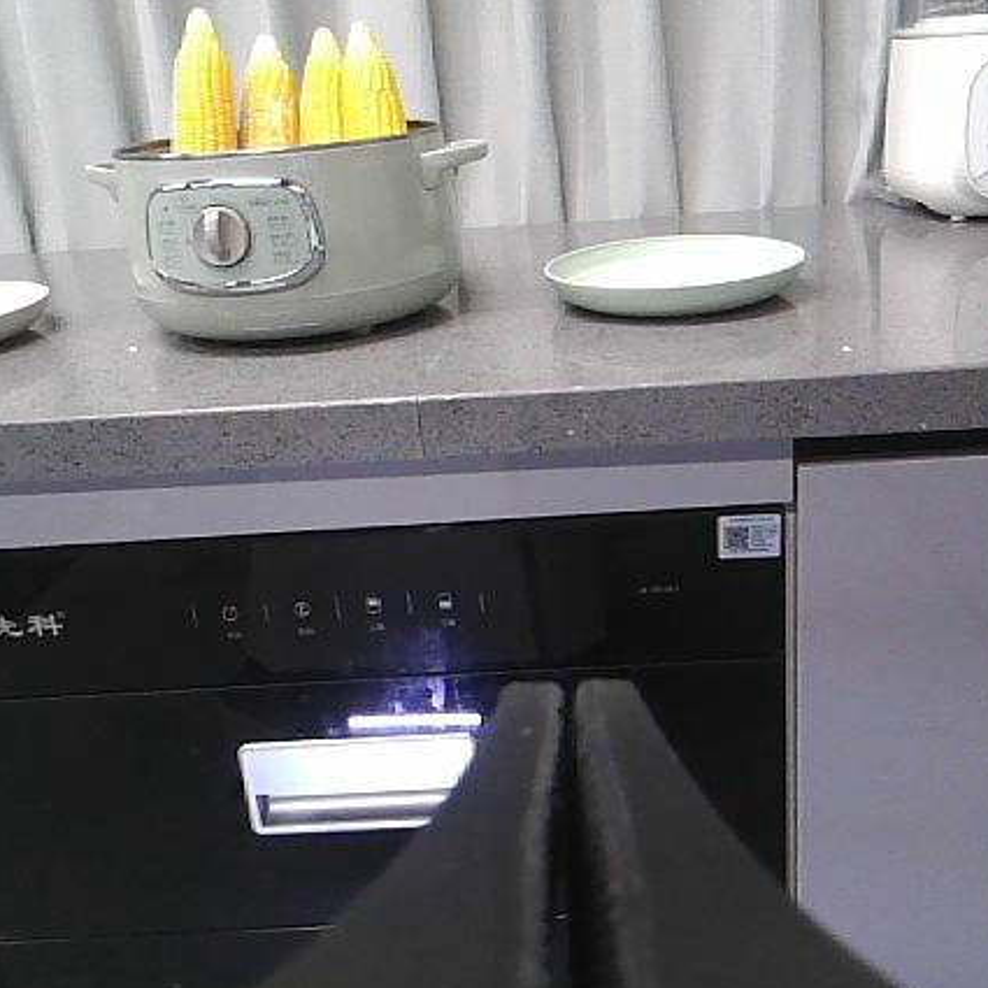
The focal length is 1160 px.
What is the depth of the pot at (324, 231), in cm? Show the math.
Real span: about 23.1 cm
Edge pixels: (127, 245), (456, 222)
Apparent span = sqrt((456 - 127)^2 + (245 - 222)^2) = 330 px
Distance = focal length * real span / apparent span = 1160 * 23.1 / 330 = 81.2 cm
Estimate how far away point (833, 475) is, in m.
0.71
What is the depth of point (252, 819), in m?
0.83
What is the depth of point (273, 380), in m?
0.75
